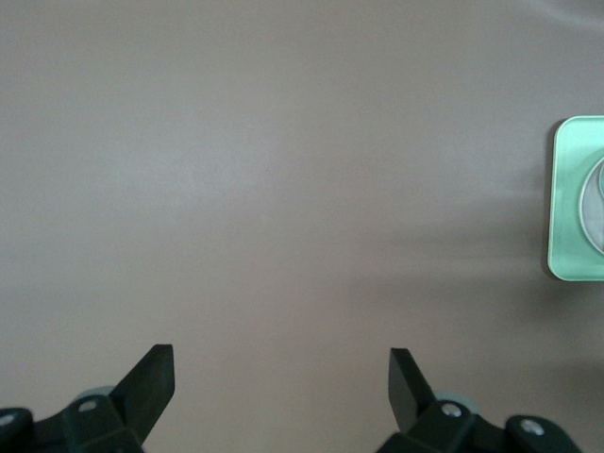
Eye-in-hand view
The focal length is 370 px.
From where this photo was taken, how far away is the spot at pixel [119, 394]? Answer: Approximately 0.116 meters.
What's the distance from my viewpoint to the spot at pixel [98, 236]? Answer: Approximately 0.614 meters.
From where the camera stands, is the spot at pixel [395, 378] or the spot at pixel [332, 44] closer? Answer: The spot at pixel [395, 378].
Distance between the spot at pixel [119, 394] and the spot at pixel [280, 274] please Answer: Approximately 0.500 meters.
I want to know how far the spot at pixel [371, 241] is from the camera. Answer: Approximately 0.607 meters.
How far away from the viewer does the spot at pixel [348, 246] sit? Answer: Approximately 0.609 meters.
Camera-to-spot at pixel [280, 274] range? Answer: Approximately 0.615 meters.
